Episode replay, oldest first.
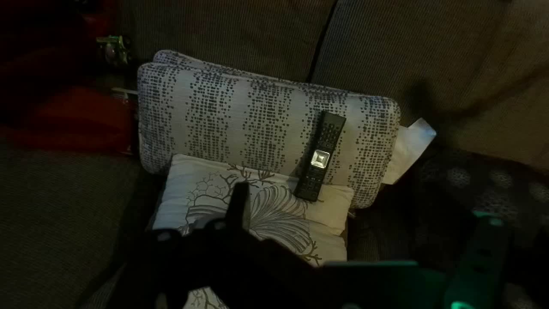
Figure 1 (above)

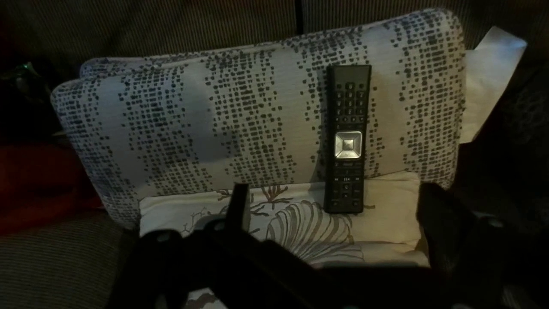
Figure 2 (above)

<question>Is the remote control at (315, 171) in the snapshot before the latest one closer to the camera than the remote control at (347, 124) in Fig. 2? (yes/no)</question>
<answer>No.</answer>
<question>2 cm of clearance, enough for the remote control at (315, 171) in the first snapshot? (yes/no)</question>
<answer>No.</answer>
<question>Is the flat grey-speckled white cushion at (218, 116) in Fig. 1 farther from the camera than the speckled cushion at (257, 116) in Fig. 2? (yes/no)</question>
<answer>Yes.</answer>
